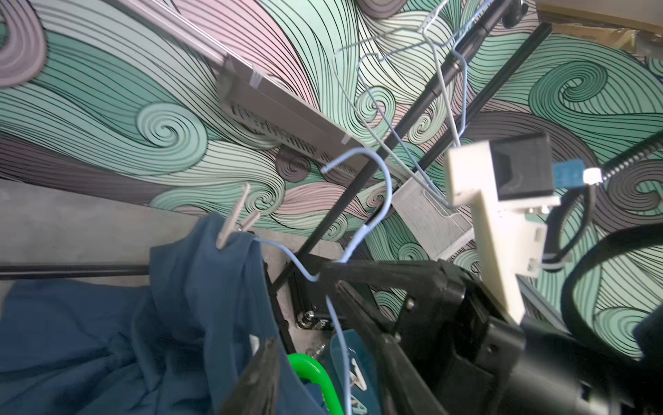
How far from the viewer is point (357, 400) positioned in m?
0.537

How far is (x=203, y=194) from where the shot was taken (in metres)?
0.647

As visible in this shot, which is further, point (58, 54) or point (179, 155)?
point (179, 155)

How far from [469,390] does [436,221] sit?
27.60 inches

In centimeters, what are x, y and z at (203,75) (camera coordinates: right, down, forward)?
(-25.2, -26.1, 47.5)

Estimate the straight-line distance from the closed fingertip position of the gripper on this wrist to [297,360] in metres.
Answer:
0.391

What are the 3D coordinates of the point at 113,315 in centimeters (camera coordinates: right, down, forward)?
(-36.1, 16.4, 39.1)

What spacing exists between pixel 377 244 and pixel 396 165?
32.5cm

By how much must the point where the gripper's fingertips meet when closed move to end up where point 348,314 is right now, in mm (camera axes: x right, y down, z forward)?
(15, 15, 63)

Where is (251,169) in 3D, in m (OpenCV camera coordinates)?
(-0.214, -0.111, 0.660)

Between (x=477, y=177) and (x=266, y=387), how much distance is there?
0.126 meters

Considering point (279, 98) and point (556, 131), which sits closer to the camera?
point (279, 98)

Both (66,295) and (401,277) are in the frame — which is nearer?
(401,277)

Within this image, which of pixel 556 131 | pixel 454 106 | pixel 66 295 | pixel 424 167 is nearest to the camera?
pixel 66 295

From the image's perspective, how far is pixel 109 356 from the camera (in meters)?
0.328

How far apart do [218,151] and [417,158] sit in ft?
2.228

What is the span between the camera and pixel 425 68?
64.5 centimetres

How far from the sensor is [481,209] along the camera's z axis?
0.120m

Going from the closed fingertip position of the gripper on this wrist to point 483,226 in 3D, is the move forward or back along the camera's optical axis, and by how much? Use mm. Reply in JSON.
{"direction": "forward", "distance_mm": 26}

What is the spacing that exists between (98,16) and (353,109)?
520 millimetres

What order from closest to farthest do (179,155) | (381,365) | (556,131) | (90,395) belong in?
(381,365)
(90,395)
(179,155)
(556,131)

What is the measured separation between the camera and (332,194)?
84.7 centimetres

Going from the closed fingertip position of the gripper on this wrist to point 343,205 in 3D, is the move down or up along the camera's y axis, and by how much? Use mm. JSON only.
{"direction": "up", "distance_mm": 61}

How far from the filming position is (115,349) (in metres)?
0.347

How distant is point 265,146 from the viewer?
631 millimetres

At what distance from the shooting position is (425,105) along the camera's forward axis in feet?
1.193

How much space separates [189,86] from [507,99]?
89.6 cm
